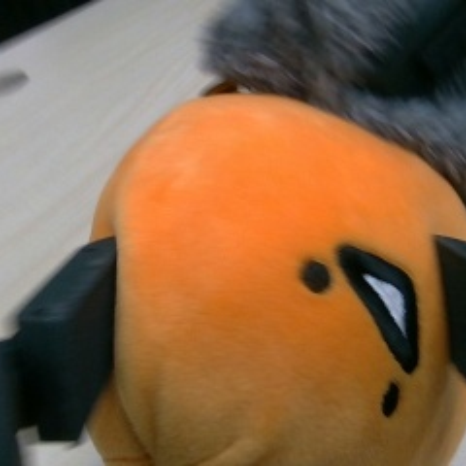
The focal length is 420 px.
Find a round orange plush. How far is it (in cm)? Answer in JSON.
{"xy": [259, 195], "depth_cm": 8.0}
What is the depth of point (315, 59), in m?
0.113
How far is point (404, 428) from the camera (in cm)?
8.0
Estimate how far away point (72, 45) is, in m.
0.450
